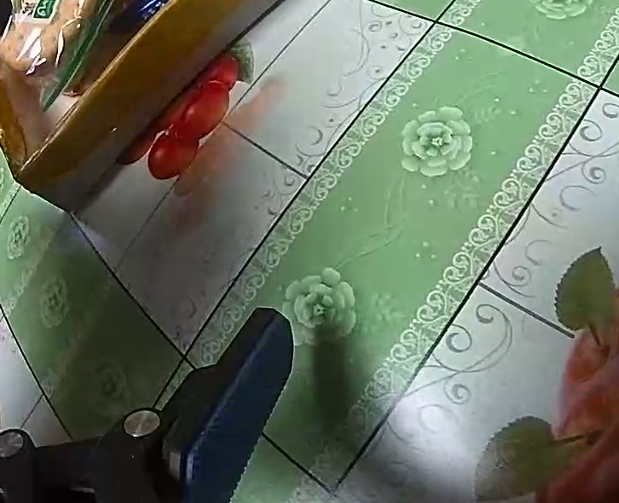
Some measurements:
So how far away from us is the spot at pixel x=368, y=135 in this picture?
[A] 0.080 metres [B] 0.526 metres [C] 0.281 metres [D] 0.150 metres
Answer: D
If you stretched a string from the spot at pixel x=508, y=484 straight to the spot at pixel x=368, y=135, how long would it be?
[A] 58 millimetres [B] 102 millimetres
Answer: B
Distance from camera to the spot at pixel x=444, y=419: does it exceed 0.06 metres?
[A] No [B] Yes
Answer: B
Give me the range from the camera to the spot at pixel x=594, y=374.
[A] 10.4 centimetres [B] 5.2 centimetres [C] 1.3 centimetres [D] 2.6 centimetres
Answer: A
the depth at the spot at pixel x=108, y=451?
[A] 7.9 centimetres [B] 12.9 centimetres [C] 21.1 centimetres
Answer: A
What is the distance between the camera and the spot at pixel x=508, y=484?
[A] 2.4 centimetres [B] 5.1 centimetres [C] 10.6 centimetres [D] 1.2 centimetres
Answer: C
